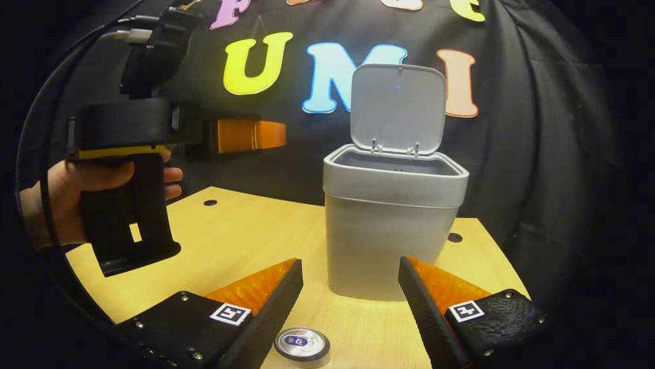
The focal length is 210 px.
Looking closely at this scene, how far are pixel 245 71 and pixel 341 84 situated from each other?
0.365 meters

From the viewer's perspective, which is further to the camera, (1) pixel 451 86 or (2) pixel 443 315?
(1) pixel 451 86

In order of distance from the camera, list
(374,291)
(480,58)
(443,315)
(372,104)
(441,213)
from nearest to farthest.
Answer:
(443,315) → (441,213) → (374,291) → (372,104) → (480,58)

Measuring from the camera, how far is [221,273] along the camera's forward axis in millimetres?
344

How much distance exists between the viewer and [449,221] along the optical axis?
0.224 meters

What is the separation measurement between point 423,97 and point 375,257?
334 millimetres

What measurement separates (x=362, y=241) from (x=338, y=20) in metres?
0.791

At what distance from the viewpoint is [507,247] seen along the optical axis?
59.0cm

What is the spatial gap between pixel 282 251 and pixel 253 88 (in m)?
0.595

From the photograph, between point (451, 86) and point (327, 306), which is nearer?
point (327, 306)

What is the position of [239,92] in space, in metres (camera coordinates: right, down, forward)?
(-0.328, -0.362, 0.625)

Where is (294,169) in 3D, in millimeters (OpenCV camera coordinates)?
(-112, -56, 695)

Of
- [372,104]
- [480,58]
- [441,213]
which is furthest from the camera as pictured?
[480,58]

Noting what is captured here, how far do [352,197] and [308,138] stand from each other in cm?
46.1

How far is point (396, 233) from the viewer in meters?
0.243

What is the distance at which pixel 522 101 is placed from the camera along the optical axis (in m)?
0.452

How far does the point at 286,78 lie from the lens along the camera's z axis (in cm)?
60.7

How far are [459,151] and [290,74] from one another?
644 millimetres

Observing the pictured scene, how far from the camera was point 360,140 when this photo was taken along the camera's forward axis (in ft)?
1.323

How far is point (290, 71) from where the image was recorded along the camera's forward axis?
59.8 cm

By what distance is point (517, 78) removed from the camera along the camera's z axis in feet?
1.404

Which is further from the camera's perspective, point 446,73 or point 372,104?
point 446,73

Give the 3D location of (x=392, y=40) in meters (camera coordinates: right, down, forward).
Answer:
(0.200, -0.553, 0.513)
